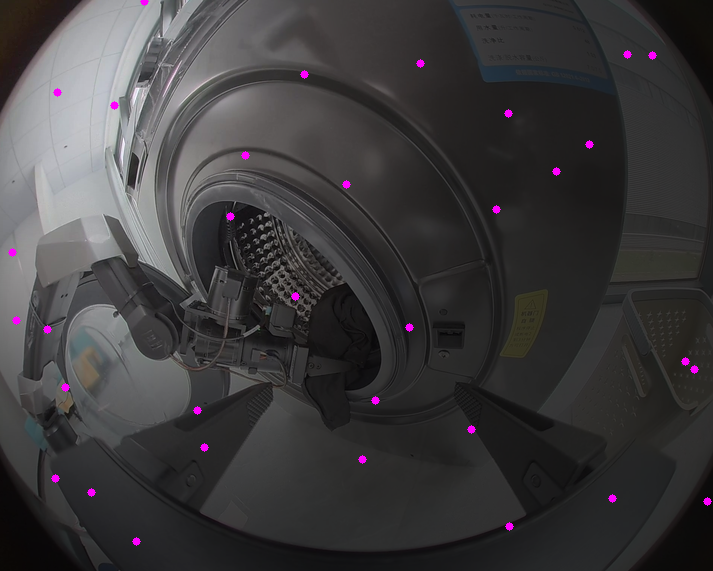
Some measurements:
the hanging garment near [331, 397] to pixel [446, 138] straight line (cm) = 29.8
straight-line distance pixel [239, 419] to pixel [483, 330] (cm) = 14.2
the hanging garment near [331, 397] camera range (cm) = 25.3
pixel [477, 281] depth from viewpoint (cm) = 9.7
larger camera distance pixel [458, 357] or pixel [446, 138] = pixel [458, 357]
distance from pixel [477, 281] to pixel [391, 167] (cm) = 7.5
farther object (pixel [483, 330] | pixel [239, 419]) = pixel [483, 330]
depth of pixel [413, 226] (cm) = 9.8
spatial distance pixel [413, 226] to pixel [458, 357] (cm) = 10.7
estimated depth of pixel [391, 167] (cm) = 8.4
